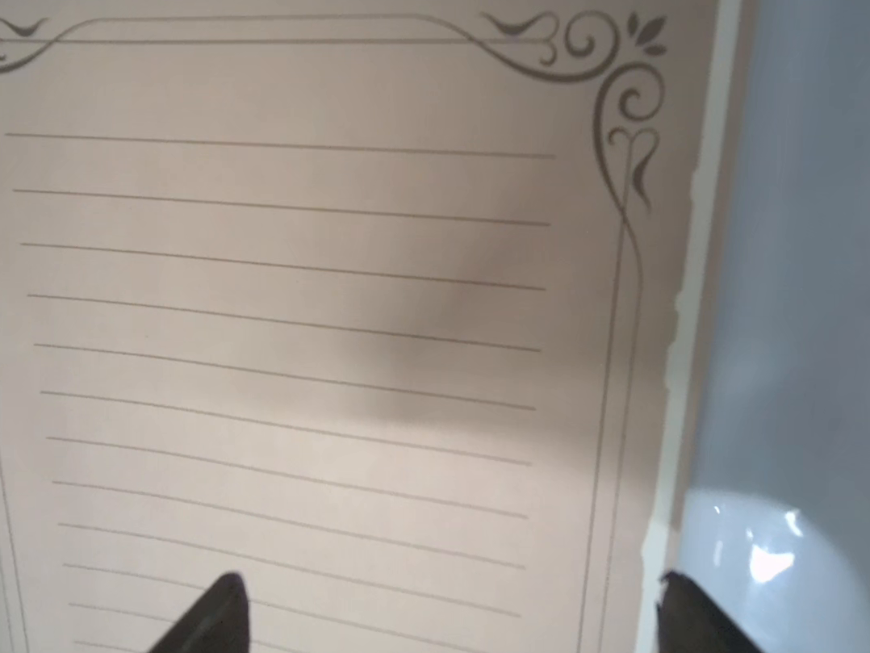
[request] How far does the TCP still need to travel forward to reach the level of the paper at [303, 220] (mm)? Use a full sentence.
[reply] The paper at [303, 220] lies ahead of the gripper tips, along the gripper axis, by 47 mm.
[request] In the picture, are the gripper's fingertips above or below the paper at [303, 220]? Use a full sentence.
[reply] The gripper's fingertips appear below the paper at [303, 220] in the picture.
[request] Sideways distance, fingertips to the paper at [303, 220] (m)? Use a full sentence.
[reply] The lateral offset of the paper at [303, 220] from the gripper fingertips is 0.032 m left.
